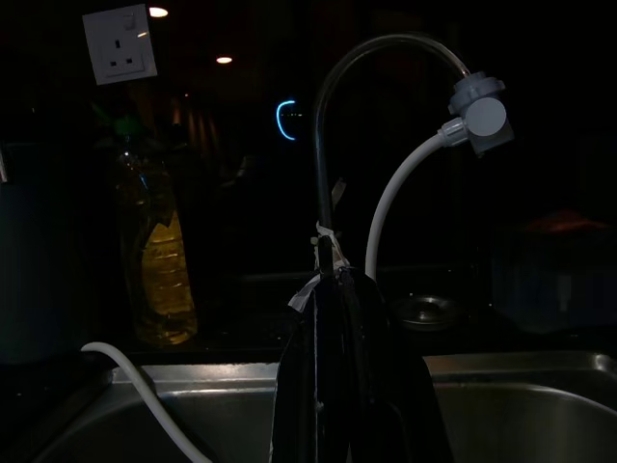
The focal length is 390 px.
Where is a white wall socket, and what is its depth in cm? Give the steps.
Pixel: (117, 33)
Edges: (90, 50), (150, 39)
Size in pixels = √((150 - 90)² + (50 - 39)²) = 61 px
True size ≈ 7.6 cm
Depth = focal length × true size / size in pixels = 390 × 7.6 / 61 = 48.6 cm
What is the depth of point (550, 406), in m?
0.347
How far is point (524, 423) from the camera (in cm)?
35.1
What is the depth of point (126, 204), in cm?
43.4
